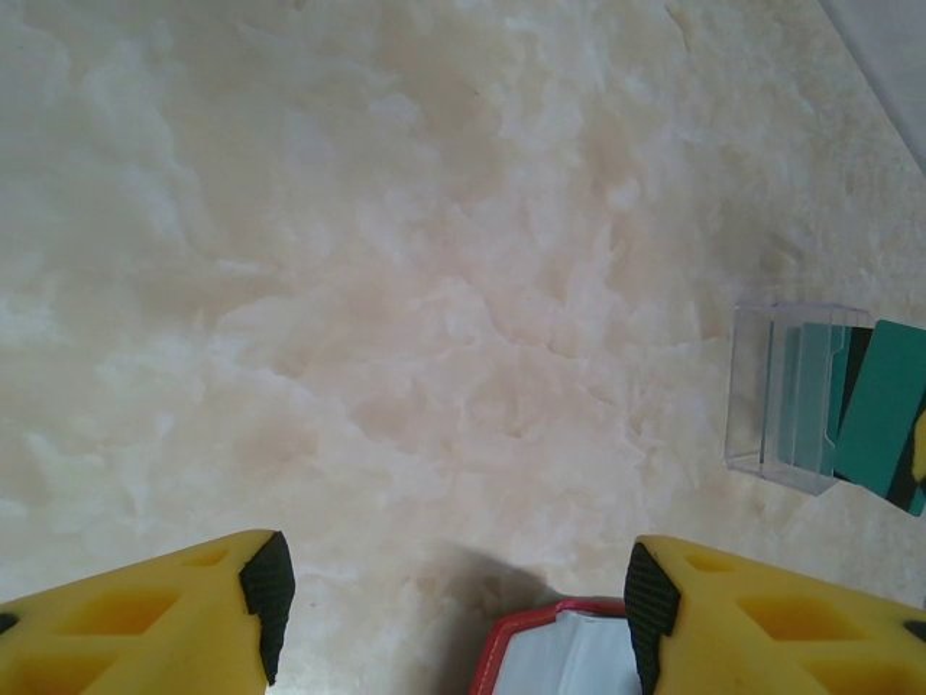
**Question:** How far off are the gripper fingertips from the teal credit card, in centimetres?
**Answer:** 29.3

